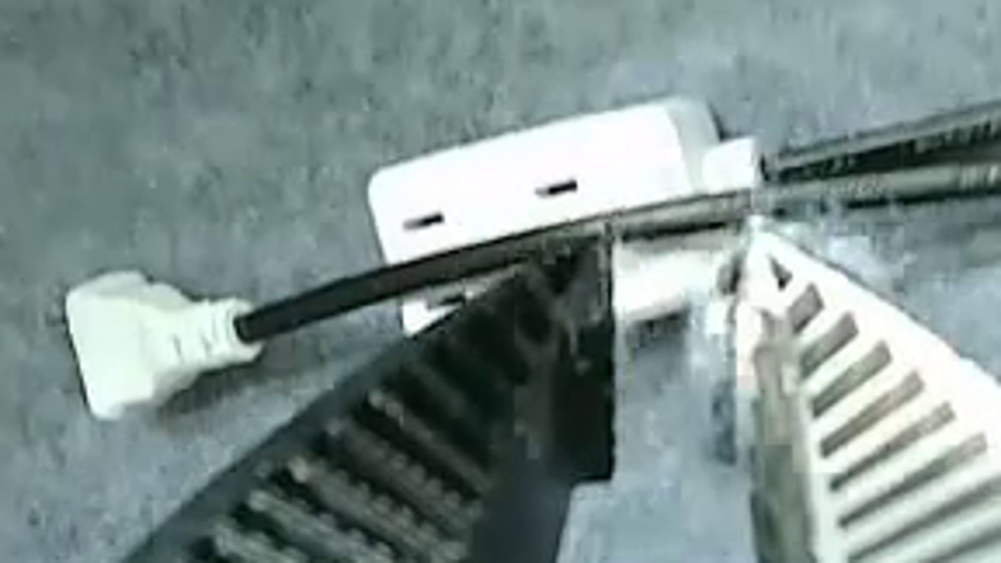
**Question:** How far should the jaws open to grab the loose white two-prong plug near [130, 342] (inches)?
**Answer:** The loose white two-prong plug near [130, 342]: about 0.8 inches.

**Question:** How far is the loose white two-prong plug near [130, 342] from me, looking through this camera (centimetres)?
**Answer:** It's about 24.9 centimetres away.

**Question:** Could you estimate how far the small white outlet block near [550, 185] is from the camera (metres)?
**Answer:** 0.212 metres or so.

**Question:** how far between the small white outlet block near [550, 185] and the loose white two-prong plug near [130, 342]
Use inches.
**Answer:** ~3.3 inches

